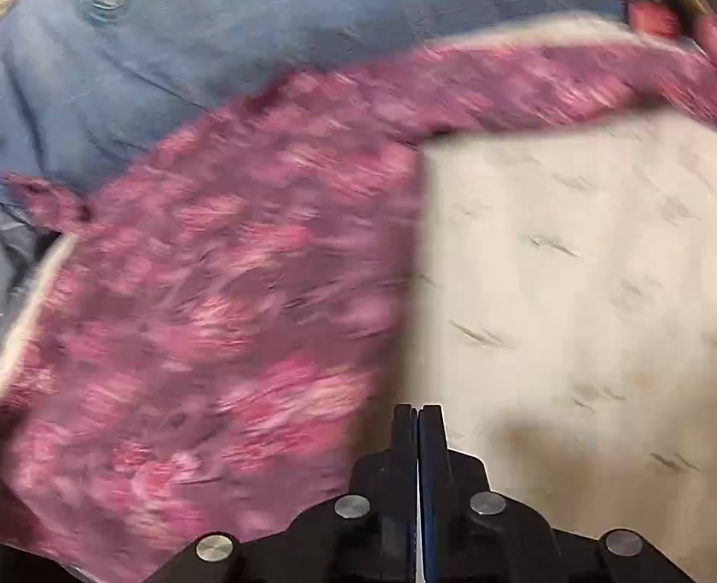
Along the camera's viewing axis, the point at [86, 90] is 53 cm out.
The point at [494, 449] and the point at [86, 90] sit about 70 cm from each other.
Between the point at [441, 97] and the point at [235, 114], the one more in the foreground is the point at [441, 97].
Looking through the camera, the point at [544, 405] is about 16 cm away.
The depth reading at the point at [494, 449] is 16 cm.
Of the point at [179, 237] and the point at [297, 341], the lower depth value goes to the point at [297, 341].
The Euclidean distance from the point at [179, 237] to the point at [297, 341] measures 18 cm.
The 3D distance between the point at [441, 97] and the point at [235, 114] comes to 26 cm.
